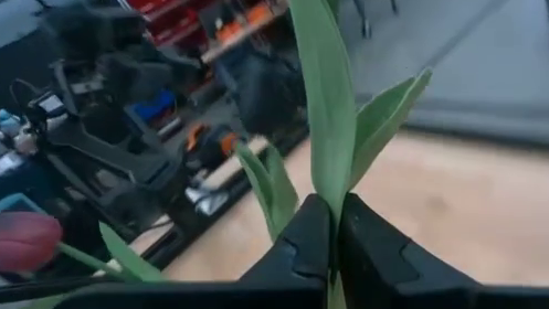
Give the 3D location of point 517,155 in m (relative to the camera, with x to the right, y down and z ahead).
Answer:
(0.332, 0.001, 0.457)

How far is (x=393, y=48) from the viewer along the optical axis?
123.34 inches

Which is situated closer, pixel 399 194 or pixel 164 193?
pixel 399 194

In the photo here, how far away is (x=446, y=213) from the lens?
448 millimetres

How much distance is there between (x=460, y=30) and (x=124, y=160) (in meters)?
2.92

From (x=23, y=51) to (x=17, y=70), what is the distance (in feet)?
0.66

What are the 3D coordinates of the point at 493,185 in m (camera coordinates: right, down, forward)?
(0.286, 0.041, 0.442)

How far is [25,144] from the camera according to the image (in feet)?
7.73

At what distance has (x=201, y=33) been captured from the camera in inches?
170.95

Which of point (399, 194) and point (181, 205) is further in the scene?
point (181, 205)

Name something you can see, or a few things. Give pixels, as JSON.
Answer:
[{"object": "leaves", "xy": [324, 110]}]

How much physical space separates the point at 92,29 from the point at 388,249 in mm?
474

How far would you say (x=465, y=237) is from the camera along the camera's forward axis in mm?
408

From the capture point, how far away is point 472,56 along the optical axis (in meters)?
2.35

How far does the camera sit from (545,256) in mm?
344

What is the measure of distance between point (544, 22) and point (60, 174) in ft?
11.22

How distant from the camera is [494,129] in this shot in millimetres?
493

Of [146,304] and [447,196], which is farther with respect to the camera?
[447,196]
